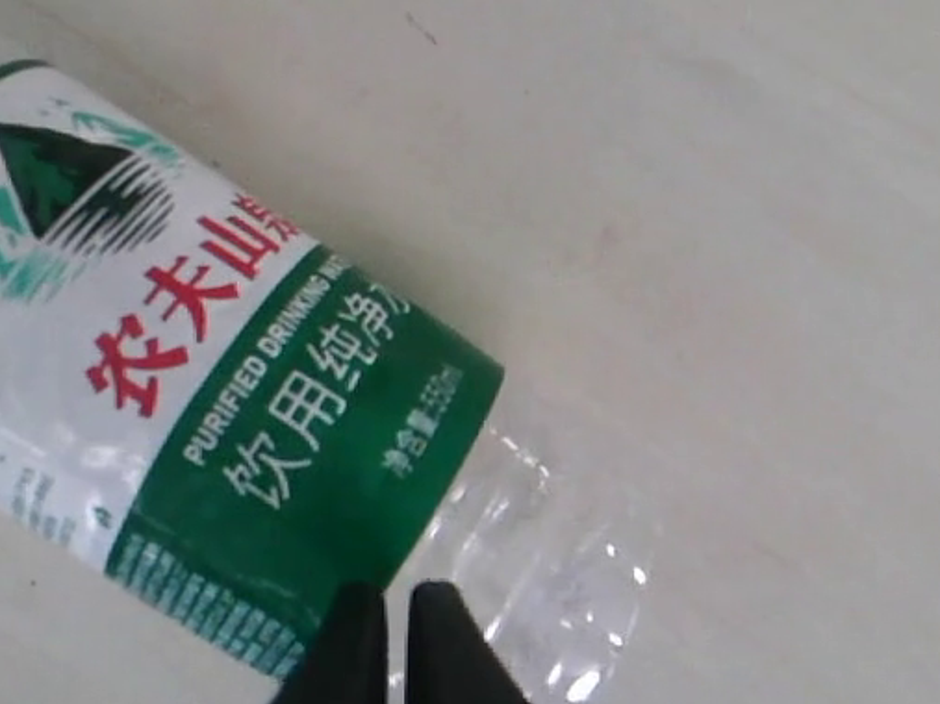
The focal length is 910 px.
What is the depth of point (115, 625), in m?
0.23
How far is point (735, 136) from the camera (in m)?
0.17
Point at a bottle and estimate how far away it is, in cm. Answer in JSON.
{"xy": [518, 541], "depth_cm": 19.3}
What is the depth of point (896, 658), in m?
0.19
